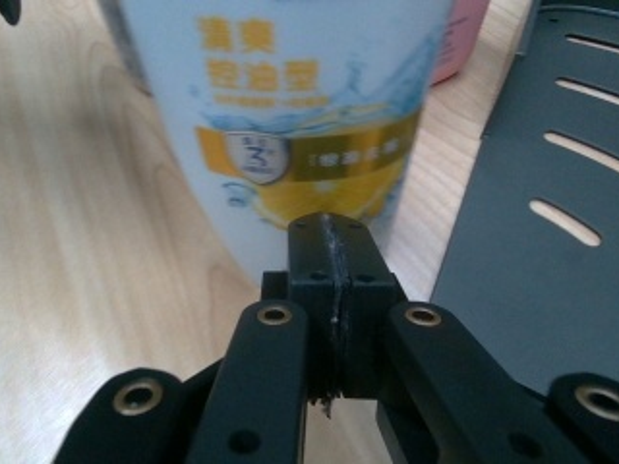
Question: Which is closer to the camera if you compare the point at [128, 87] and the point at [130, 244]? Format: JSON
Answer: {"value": "point at [130, 244]"}

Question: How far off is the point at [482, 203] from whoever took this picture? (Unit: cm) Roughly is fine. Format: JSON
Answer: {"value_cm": 16}

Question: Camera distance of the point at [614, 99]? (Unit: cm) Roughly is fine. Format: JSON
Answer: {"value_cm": 20}

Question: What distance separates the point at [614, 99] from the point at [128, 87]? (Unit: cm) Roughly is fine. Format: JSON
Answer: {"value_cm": 23}

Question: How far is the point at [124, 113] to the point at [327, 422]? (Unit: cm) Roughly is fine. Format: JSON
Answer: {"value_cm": 17}

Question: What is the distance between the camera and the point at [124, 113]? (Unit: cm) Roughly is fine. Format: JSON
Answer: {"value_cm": 20}

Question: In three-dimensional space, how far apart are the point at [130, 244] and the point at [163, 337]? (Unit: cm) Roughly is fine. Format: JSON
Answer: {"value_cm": 4}

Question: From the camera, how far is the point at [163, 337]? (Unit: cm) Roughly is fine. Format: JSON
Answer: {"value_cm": 13}

